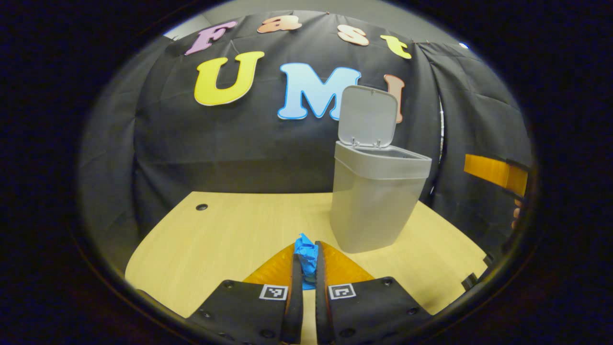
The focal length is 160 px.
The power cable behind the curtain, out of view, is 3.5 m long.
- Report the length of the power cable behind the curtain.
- The power cable is 3.5 m long.
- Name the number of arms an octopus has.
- An octopus has eight arms.
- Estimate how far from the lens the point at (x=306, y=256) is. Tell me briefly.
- Roughly 0.106 m from the viewpoint.
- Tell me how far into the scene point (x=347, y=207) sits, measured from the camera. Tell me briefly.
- 0.332 m from the camera.
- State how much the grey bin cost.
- I can't tell the bin's price from the photo.
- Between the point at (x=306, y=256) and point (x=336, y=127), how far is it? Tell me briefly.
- Looks like 0.642 m.
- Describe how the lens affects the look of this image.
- The wide fisheye lens gives a curved, circular view with dark corners.
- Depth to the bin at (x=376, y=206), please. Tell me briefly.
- Approximately 0.292 m.
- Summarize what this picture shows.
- A gripper holds a crumpled blue item over a light wooden table with an open grey bin on it, in front of a black curtain decorated with colorful letters.
